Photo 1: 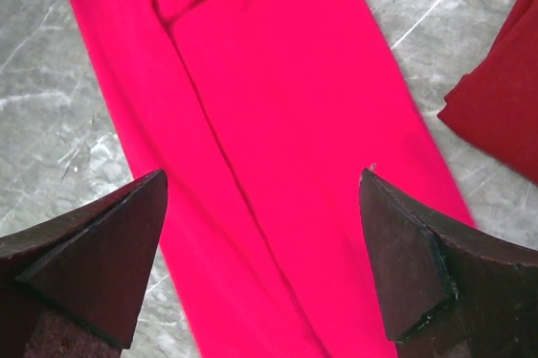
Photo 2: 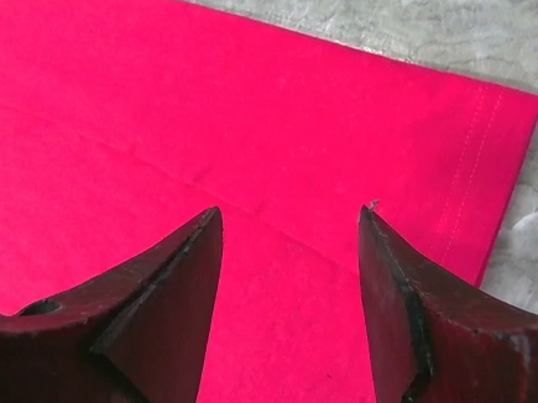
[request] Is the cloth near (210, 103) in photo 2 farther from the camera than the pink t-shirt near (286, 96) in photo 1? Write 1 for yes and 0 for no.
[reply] 0
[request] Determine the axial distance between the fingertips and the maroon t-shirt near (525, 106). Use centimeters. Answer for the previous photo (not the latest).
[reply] 10.3 centimeters
